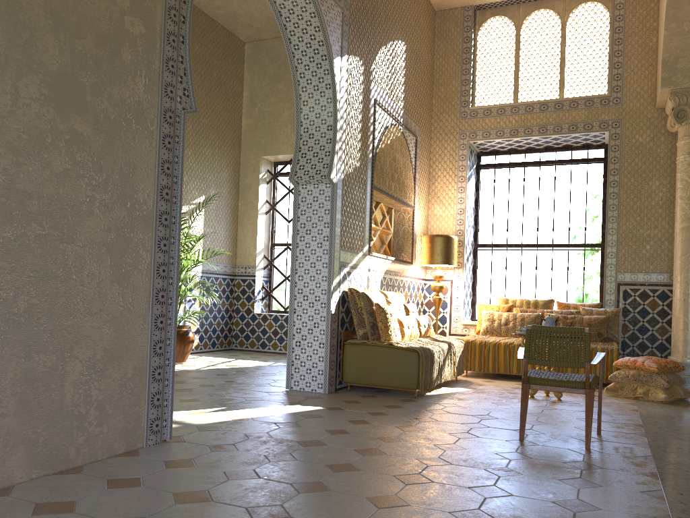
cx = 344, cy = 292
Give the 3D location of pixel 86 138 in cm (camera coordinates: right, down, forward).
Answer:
(-201, -120, 465)

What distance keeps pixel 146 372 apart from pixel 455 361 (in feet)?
20.7

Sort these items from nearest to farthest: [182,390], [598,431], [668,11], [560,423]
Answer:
[598,431] → [560,423] → [182,390] → [668,11]

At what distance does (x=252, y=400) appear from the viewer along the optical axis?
7970 millimetres

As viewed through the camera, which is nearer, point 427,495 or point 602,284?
point 427,495

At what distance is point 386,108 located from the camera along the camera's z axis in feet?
35.0

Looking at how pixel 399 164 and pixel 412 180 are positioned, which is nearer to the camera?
pixel 399 164

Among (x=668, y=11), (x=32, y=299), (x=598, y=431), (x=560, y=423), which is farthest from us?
(x=668, y=11)

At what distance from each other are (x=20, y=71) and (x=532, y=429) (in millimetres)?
5996

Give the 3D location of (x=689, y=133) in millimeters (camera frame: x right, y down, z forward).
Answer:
(6116, -2821, 10586)

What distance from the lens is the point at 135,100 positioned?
5.11m

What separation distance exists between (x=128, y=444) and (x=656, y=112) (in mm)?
11301

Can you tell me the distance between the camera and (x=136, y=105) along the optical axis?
16.8 feet

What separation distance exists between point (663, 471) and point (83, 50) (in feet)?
19.5

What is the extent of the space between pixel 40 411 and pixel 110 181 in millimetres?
1877

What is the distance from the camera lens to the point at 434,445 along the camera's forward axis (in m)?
5.86

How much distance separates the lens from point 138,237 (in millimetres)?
5197

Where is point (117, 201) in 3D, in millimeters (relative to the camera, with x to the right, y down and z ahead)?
(-1891, -756, 4961)

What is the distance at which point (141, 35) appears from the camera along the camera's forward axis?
5161mm

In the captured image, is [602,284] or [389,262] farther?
[602,284]

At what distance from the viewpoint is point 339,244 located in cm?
906

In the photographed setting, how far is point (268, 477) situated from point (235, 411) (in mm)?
2726

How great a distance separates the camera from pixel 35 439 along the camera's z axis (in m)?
4.31
